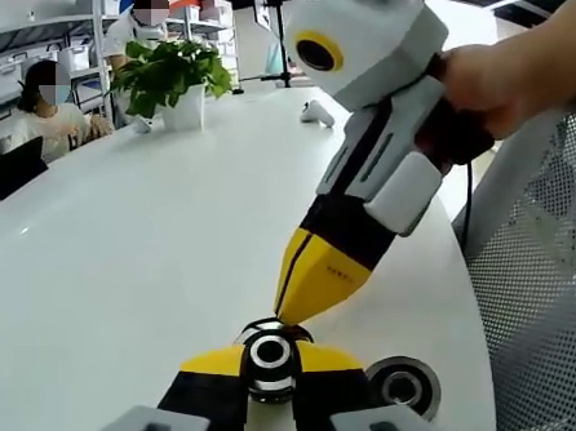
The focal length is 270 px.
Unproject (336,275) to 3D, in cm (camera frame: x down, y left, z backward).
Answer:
(2.6, -2.1, -11.6)

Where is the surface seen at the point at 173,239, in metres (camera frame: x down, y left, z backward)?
(0.023, 0.111, -0.248)

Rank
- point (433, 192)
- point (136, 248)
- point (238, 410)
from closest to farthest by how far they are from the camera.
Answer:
point (238, 410), point (433, 192), point (136, 248)

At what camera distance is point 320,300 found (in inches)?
4.77

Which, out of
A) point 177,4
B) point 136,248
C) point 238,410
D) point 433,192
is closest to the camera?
point 238,410

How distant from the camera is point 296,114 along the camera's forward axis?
76.8 cm

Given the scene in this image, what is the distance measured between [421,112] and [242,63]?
19.774 ft

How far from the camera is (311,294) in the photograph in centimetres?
12.0

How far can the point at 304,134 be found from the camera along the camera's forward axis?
1.790 feet

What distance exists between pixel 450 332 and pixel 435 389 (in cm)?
5.5

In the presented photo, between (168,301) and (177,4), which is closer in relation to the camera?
(168,301)

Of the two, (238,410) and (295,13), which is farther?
(295,13)

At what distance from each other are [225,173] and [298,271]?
0.965ft

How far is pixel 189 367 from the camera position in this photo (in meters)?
0.08

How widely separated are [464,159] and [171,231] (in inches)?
10.24

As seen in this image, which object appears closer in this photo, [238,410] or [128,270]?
[238,410]

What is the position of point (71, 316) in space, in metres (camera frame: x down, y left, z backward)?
(0.082, 0.174, -0.157)

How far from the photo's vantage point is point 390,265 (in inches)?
7.80

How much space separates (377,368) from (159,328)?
137 mm

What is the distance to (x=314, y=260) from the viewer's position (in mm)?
116

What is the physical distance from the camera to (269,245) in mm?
230

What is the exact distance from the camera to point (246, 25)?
15.585 ft

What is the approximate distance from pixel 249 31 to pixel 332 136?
576.0cm
